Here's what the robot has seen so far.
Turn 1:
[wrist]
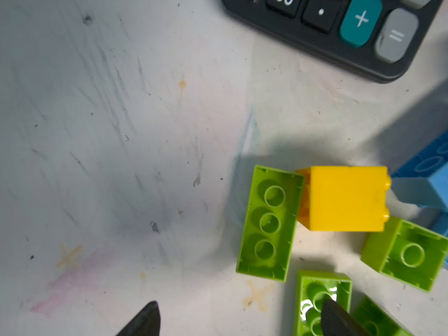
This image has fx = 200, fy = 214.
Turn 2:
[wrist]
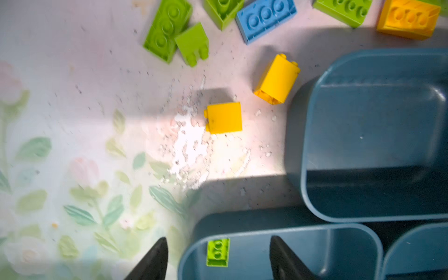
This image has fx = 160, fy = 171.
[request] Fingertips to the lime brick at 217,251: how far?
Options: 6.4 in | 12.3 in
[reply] 6.4 in
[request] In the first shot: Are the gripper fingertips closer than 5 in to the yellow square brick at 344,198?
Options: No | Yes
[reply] Yes
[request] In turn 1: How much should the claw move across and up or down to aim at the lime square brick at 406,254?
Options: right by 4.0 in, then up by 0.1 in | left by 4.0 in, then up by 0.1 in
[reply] right by 4.0 in, then up by 0.1 in
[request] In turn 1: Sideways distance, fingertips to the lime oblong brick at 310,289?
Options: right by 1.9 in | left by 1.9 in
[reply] right by 1.9 in
